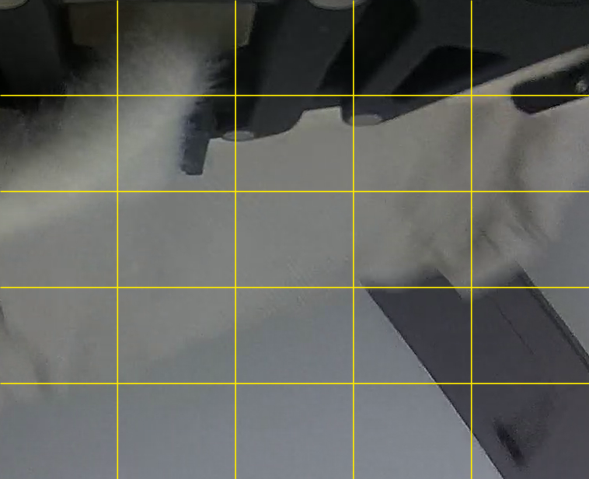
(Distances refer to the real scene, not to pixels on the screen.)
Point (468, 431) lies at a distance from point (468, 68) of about 1296mm.
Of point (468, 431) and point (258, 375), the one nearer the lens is point (258, 375).
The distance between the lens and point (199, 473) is 861mm.
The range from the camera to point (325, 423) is 1052mm.
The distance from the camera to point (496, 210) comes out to 744mm.
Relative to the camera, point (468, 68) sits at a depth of 82mm.
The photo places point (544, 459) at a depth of 1320mm.
